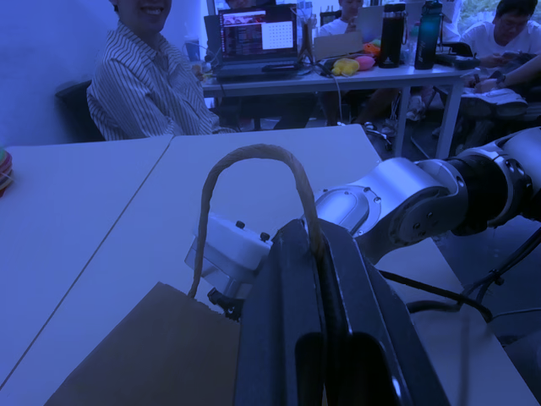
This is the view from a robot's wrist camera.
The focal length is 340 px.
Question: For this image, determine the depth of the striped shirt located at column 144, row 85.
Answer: 868 mm

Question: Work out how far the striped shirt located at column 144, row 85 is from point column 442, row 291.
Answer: 843 mm

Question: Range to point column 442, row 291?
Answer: 298 mm

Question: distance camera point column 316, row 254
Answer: 76 mm

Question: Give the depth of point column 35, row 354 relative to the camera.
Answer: 299 mm

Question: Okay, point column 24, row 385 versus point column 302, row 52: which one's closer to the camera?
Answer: point column 24, row 385

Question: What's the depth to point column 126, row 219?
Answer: 486 mm

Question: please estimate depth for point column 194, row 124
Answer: 991 mm

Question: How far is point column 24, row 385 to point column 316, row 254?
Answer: 324 mm

